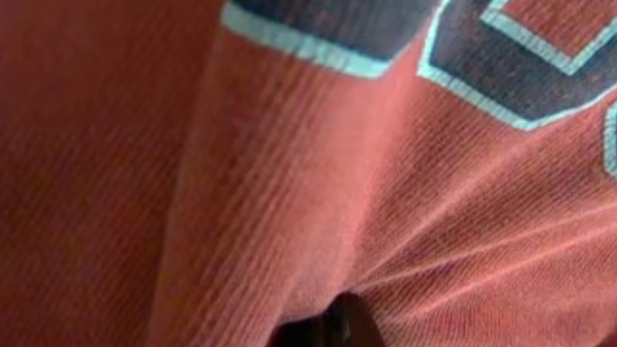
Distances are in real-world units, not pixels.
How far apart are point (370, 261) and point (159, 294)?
0.03 m

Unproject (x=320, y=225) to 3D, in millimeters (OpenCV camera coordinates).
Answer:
(1, 5, 62)

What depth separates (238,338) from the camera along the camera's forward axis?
63mm

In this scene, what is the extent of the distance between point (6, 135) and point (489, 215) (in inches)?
2.24

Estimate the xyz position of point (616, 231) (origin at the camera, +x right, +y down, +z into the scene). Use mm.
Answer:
(50, 9, 100)

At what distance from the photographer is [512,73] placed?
0.07 meters

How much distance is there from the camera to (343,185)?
61 mm

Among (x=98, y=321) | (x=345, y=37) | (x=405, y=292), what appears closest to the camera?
(x=345, y=37)

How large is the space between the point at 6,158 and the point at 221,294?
25 millimetres

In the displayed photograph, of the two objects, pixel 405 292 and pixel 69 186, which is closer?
pixel 69 186

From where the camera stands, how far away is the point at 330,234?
6.7 centimetres

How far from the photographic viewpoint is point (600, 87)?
0.07 meters

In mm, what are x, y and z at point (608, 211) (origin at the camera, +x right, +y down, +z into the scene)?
(44, 6, 91)

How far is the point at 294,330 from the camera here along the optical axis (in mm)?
82

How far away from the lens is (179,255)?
0.06 meters

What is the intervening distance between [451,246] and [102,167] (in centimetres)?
4.6

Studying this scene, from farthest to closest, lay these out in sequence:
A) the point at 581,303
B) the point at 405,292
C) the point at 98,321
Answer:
the point at 581,303 → the point at 405,292 → the point at 98,321

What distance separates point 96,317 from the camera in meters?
0.07

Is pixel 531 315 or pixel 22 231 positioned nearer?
pixel 22 231

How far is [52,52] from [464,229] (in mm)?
53

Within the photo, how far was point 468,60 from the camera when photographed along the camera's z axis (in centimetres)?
6.3

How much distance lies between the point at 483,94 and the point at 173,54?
0.107 feet
